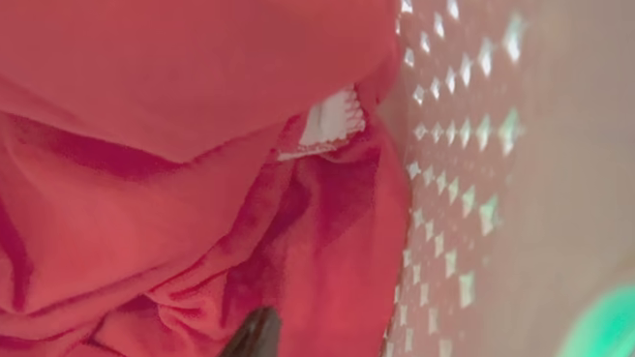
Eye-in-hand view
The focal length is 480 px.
- What distance separates the spot at (340, 337) from the camera?
- 13.8 cm
- The spot at (122, 226) nearer to the lens than the spot at (226, 324)? (Y/N)
- Y
- camera to the spot at (309, 291) distance pls
- 14.1 cm
